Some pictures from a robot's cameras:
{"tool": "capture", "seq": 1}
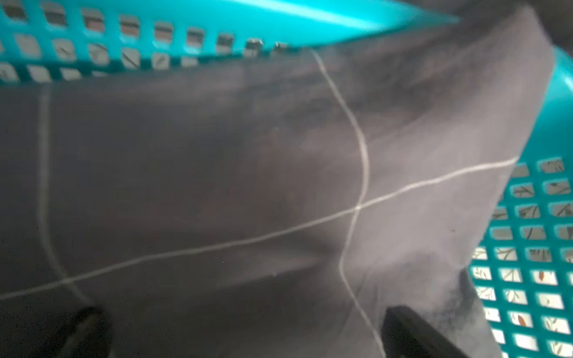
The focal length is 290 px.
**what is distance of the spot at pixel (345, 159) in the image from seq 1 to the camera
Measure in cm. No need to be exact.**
11 cm

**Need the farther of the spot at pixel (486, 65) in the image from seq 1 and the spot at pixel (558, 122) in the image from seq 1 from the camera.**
the spot at pixel (558, 122) in the image from seq 1

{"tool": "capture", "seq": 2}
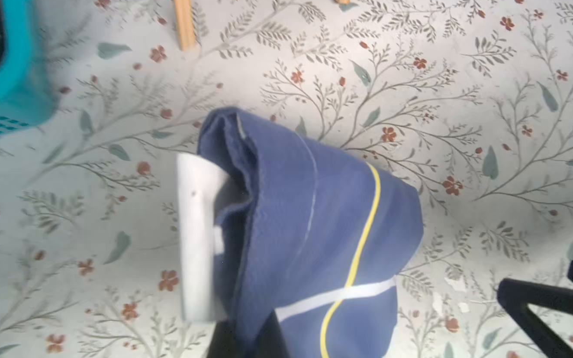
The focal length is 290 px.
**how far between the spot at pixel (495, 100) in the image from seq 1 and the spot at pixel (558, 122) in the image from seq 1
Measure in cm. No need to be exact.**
8 cm

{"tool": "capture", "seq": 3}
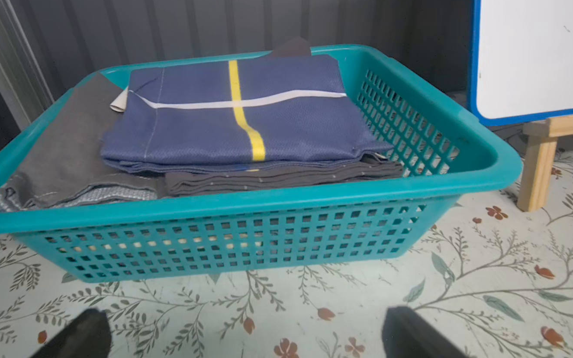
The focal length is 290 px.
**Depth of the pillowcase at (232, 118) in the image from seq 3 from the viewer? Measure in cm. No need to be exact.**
24 cm

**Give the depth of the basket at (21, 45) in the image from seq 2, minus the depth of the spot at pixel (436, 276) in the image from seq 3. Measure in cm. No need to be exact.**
-11 cm

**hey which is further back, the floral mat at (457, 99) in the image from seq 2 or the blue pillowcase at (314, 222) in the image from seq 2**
the floral mat

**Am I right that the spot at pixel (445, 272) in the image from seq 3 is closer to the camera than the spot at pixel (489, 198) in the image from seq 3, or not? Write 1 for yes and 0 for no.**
1

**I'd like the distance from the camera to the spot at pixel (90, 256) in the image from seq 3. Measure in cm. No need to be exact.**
19 cm

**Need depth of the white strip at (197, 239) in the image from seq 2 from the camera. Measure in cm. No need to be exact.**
9 cm

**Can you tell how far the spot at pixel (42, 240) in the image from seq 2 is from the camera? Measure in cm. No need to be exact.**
21 cm

